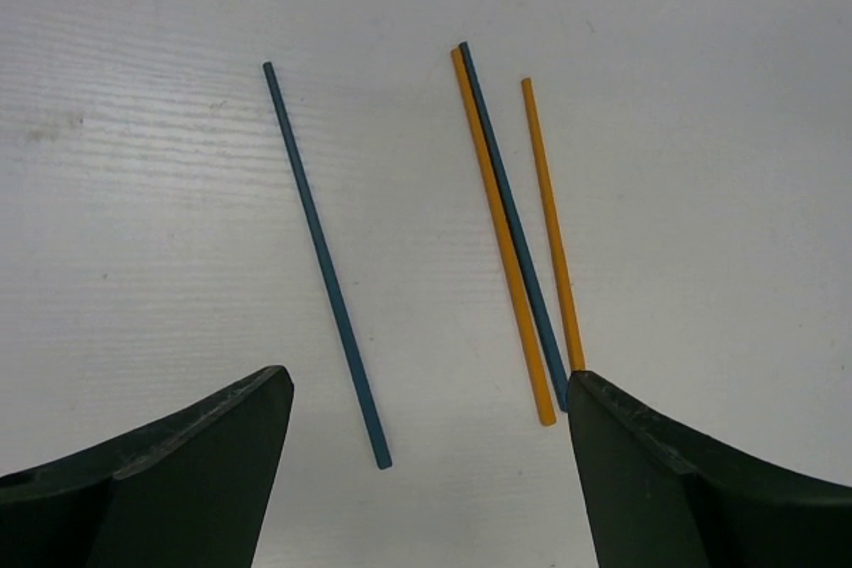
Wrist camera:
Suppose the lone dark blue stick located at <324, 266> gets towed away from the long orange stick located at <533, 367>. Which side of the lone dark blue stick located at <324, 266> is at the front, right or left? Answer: left
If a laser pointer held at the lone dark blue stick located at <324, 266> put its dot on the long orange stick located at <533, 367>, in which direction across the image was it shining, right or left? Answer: right
